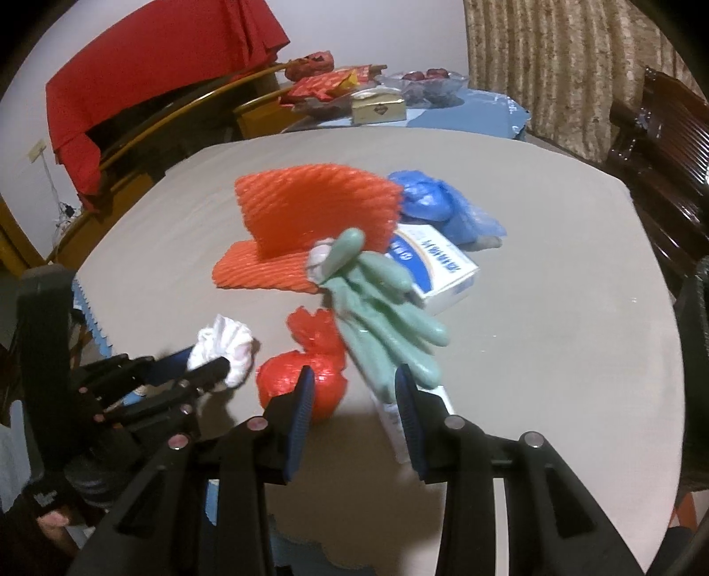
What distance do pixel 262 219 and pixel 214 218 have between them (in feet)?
0.806

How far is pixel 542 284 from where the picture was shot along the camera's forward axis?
0.679ft

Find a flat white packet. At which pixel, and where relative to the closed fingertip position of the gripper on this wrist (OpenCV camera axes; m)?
(390,416), offset (0.022, 0.040, 0.041)

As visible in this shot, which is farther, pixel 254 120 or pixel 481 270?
pixel 254 120

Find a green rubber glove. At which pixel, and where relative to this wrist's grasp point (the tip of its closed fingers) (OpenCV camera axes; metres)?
(381, 310), offset (0.016, -0.031, 0.050)

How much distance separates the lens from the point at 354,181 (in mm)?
172

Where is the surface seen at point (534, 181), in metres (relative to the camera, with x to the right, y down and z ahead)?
(0.258, -0.172, 0.300)

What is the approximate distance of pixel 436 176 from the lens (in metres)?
0.337

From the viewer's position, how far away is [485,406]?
162mm

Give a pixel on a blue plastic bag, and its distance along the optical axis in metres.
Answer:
(434, 204), 0.218 metres

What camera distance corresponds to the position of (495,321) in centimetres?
19.8

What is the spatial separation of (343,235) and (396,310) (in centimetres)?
5.9

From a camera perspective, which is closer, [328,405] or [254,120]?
[328,405]

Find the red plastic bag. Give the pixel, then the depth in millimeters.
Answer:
[283,376], 163 millimeters

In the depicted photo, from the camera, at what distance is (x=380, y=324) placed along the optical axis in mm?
179

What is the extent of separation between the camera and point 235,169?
20.47 inches

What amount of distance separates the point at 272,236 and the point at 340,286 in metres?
0.093

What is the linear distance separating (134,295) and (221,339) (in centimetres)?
27.6

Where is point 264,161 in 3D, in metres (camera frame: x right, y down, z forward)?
(-0.190, -0.297, 0.498)

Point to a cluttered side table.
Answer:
(473, 114)

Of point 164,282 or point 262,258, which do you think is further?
point 164,282

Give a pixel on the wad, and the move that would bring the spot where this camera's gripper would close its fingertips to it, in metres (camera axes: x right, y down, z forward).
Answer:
(226, 341), offset (-0.101, -0.006, 0.064)

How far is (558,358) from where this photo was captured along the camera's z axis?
166 millimetres
